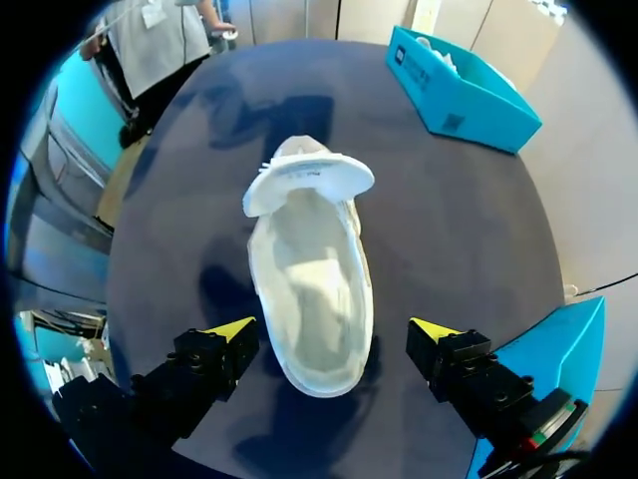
What is the distance between the camera and the spot at <259, 158>?
About 29.5 centimetres

Is the distance from the camera to the spot at <255, 384> smaller than the distance from the camera to the spot at <410, 236>? Reply YES or NO.
YES

Need depth of the spot at <504, 292> from the camera.
About 25.1 centimetres

